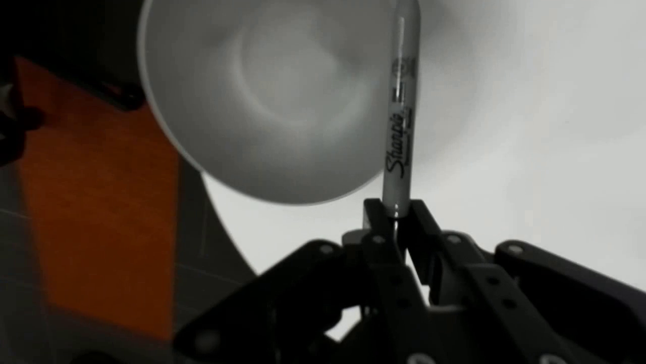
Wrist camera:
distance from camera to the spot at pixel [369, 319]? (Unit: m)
It's 0.092 m away.

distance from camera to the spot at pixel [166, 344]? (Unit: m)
It's 1.755 m away.

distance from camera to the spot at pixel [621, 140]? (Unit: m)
It's 0.277 m away.

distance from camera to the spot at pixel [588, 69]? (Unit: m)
It's 0.256 m away.

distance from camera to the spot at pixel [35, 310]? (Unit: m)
It's 1.794 m away.

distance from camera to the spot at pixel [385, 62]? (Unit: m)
It's 0.269 m away.

